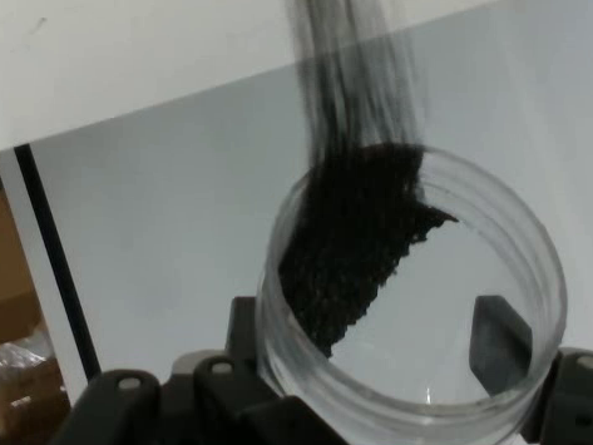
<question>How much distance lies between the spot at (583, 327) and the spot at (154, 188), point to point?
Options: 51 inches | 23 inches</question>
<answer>23 inches</answer>
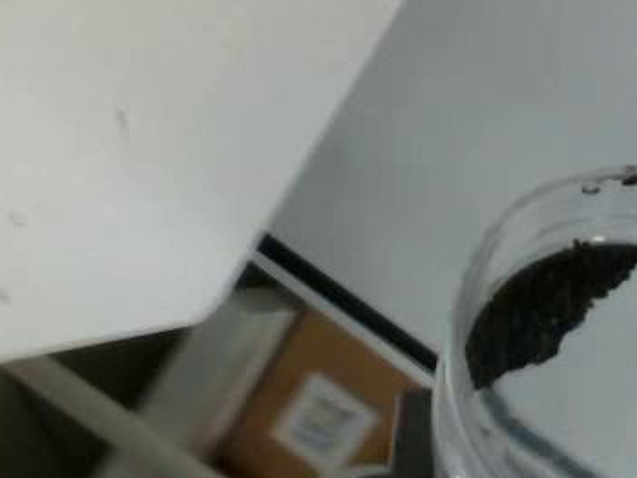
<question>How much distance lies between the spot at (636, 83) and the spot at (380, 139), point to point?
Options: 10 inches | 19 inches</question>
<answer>10 inches</answer>
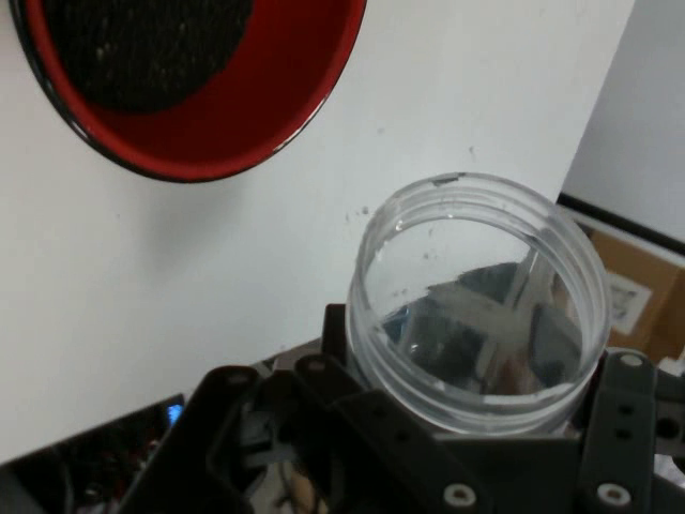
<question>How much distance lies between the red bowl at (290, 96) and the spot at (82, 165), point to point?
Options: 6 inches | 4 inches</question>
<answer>4 inches</answer>
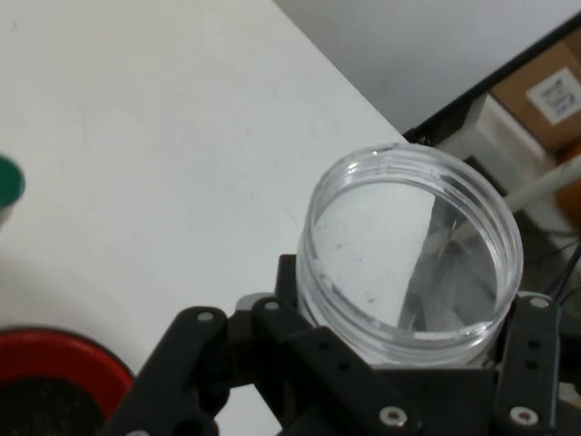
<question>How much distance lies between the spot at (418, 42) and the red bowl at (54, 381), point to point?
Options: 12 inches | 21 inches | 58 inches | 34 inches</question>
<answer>34 inches</answer>
